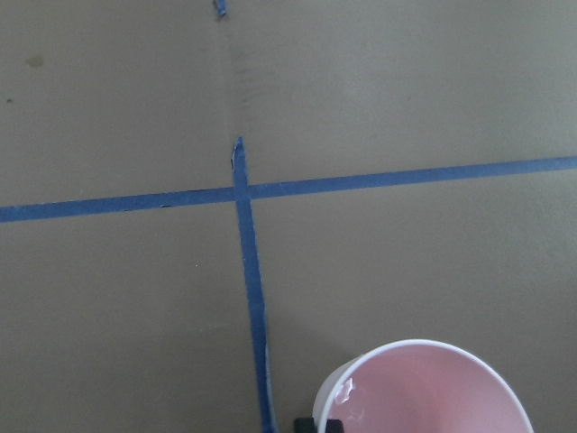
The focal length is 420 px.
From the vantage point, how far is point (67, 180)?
25.7 centimetres

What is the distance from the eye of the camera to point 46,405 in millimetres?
214

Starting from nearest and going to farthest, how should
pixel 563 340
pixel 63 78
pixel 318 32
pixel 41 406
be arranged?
pixel 41 406, pixel 563 340, pixel 63 78, pixel 318 32

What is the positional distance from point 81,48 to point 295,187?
0.180 m

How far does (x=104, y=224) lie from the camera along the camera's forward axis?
0.251 meters

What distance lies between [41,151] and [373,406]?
250 mm

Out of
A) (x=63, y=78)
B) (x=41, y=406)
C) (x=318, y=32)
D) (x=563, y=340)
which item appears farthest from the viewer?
(x=318, y=32)

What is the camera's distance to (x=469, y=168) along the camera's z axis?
29.9 centimetres

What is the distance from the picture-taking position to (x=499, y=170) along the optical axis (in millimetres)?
301

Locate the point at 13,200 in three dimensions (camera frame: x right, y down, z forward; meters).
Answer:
(-0.164, -0.011, 0.249)

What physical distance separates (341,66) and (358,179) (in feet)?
0.310

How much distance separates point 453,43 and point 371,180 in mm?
150

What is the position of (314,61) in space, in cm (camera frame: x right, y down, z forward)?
(1.9, -11.8, 31.5)

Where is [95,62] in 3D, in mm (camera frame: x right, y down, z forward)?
(-134, -108, 290)

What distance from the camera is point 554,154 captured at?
1.024 feet

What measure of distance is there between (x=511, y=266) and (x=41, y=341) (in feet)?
0.936

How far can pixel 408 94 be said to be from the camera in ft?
1.035

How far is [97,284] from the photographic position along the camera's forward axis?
0.238 m

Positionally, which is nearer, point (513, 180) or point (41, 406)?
point (41, 406)

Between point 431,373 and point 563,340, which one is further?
point 563,340

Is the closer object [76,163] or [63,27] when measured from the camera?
[76,163]

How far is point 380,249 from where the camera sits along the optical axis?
0.268m

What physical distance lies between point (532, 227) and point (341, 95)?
0.162 metres
